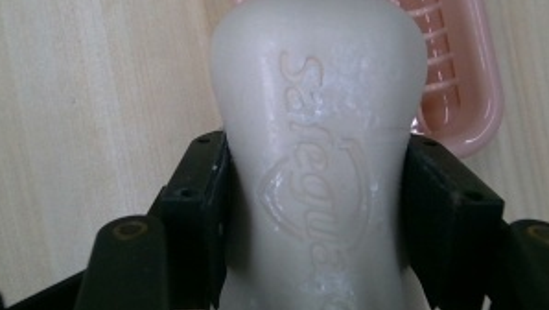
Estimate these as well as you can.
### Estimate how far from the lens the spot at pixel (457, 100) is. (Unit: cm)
The spot at pixel (457, 100) sits about 15.0cm away.

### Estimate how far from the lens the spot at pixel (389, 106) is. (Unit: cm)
The spot at pixel (389, 106) sits about 7.5cm away.

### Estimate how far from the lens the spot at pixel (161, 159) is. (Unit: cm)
The spot at pixel (161, 159) sits about 16.5cm away.

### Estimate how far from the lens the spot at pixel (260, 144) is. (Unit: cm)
The spot at pixel (260, 144) sits about 7.4cm away.

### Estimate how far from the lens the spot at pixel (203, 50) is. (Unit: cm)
The spot at pixel (203, 50) sits about 16.4cm away.

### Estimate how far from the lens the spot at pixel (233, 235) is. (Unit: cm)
The spot at pixel (233, 235) sits about 8.1cm away.

